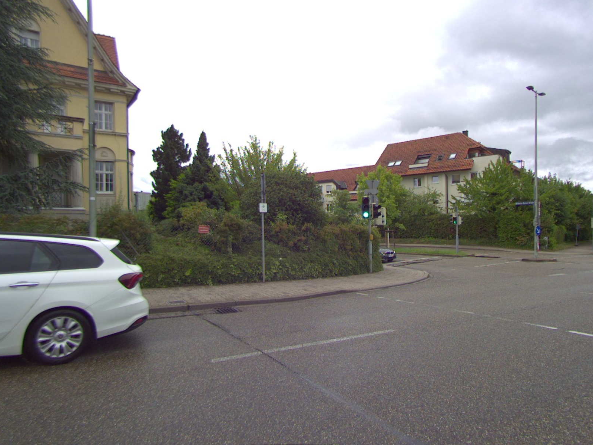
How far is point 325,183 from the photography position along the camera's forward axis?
58.5 meters

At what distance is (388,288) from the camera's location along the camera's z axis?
9.94 metres

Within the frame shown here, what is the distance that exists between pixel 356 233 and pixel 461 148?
130 ft

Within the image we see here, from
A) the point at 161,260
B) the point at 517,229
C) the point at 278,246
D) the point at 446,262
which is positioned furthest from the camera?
the point at 517,229

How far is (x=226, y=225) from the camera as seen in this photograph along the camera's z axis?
400 inches

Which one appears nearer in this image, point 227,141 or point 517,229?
point 227,141

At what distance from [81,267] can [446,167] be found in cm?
4717

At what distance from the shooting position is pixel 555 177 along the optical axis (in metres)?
49.3

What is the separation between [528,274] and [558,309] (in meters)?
7.27

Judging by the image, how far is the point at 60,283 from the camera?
163 inches

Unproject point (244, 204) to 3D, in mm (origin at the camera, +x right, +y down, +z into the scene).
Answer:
(-1924, -628, 13568)

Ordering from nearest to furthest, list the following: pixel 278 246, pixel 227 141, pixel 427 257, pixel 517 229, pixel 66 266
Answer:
pixel 66 266
pixel 278 246
pixel 227 141
pixel 427 257
pixel 517 229

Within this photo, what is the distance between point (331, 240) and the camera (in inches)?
556

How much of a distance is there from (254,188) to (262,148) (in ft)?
18.1

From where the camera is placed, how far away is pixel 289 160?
16.9 meters

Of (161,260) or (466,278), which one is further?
(466,278)

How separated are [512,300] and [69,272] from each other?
8.45 meters

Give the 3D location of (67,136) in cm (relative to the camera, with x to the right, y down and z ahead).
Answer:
(-1115, -404, 1776)

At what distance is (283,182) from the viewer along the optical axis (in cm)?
1401

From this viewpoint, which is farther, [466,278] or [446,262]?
[446,262]

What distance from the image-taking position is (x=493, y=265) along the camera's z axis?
59.2 feet

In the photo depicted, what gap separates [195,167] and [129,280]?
15797 millimetres

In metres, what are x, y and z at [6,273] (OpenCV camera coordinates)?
(-3.14, 0.53, 3.94)
